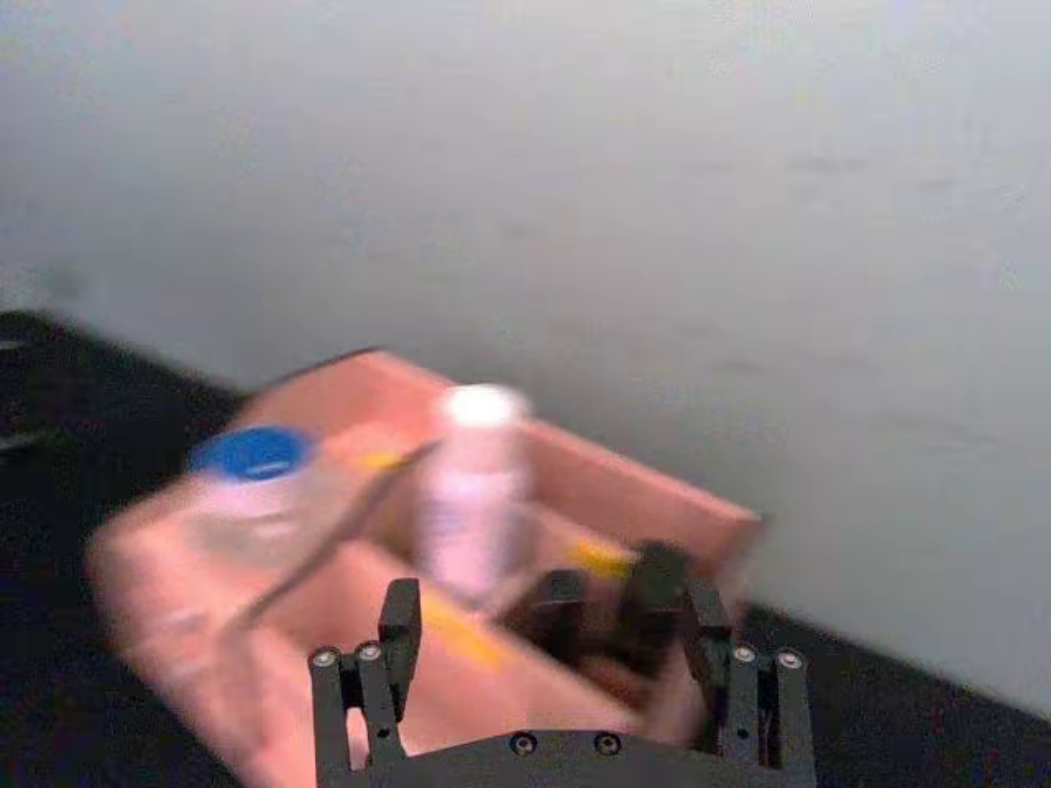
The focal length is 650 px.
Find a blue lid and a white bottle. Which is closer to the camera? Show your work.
Blue lid: pixel (260, 452), depth ≈ 30.3 cm
White bottle: pixel (477, 476), depth ≈ 27.5 cm
Compare the depths: 27.5 < 30.3
Closer: white bottle
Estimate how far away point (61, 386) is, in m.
0.643
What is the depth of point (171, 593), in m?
0.328
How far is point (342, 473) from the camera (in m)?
0.407
